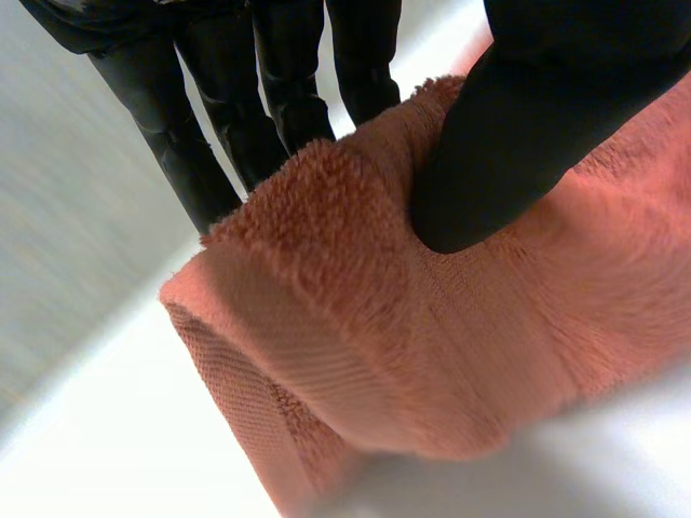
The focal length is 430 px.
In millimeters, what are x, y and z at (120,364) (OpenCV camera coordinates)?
(-285, 128, 531)

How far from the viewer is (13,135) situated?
0.56 metres

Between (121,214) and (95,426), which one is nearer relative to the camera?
(95,426)

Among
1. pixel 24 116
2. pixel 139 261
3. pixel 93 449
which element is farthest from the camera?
pixel 139 261

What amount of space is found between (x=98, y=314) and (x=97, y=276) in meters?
0.06

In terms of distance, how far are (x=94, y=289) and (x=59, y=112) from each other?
0.26 meters

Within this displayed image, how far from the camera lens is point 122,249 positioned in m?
0.65

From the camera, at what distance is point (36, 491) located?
41.7 centimetres

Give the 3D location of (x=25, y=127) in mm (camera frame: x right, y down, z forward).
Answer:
(-430, -181, 562)

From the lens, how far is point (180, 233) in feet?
2.26

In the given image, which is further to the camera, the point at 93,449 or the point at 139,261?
the point at 139,261

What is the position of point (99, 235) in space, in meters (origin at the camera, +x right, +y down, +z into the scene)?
(-0.370, -0.040, 0.632)

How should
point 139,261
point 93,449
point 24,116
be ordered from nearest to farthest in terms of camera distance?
point 93,449, point 24,116, point 139,261

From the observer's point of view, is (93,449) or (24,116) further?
(24,116)

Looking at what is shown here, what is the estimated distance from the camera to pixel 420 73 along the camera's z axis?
0.66 meters

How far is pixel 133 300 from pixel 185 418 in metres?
0.39

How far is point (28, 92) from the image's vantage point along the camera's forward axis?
0.56 metres

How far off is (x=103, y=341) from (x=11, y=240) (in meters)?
0.19

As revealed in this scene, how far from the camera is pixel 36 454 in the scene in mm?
489

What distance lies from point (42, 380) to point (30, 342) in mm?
64

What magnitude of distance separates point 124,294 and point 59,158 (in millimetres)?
218

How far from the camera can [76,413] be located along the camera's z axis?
50.3 centimetres

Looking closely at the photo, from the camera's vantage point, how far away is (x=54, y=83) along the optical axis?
0.57m
